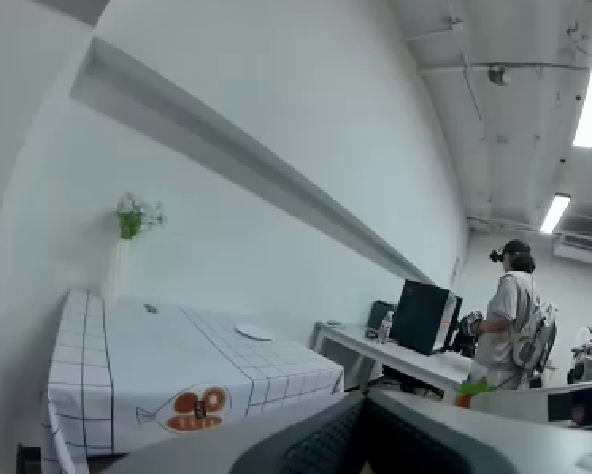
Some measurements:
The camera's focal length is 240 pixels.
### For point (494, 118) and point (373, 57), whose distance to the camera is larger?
Point (494, 118)

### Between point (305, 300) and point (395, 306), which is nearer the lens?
Point (305, 300)

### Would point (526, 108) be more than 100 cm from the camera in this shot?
Yes

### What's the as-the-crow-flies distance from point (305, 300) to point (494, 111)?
253 cm

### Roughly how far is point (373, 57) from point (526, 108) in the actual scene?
167 cm

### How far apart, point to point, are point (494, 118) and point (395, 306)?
221 cm

